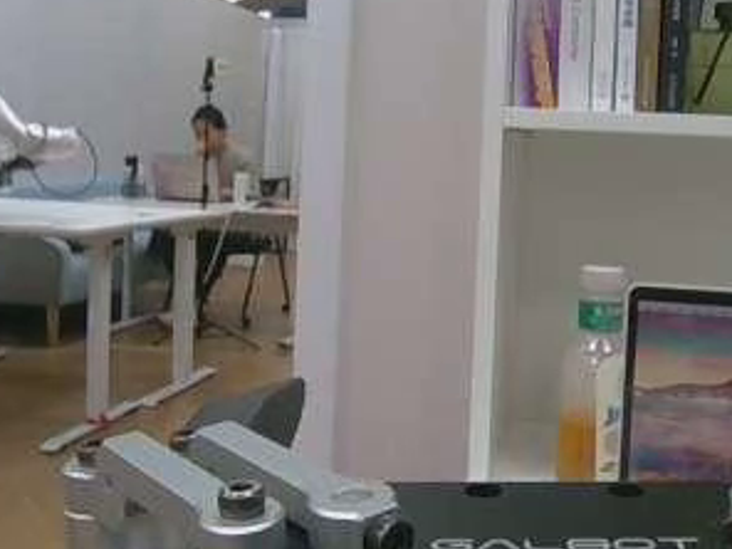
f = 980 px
Input: I'd like to know which is nearer the camera: the surface at (683, 463) or the surface at (426, 364). Return JSON.
Output: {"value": "surface at (683, 463)"}
Input: I'd like to know which is nearer the camera: the surface at (184, 285) or the surface at (243, 305). Return JSON.
Output: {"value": "surface at (184, 285)"}
Input: I'd like to know which is nearer the camera: the surface at (678, 379) or the surface at (399, 25). Return JSON.
Output: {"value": "surface at (678, 379)"}
Input: At what distance from the camera does the surface at (8, 362) appear in centimeters? Return JSON.
Output: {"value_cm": 428.0}
Input: what's the real distance the surface at (426, 364) to the surface at (243, 305)
Answer in centimeters. Return JSON.
Output: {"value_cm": 428.0}
Input: Next, the distance between the surface at (399, 25) and the surface at (683, 463). Answer in centimeters. Return JSON.
Output: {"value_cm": 60.1}
Input: how far away is the surface at (678, 379) from the surface at (184, 285)
Answer in centimeters. Return JSON.
Output: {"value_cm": 327.8}
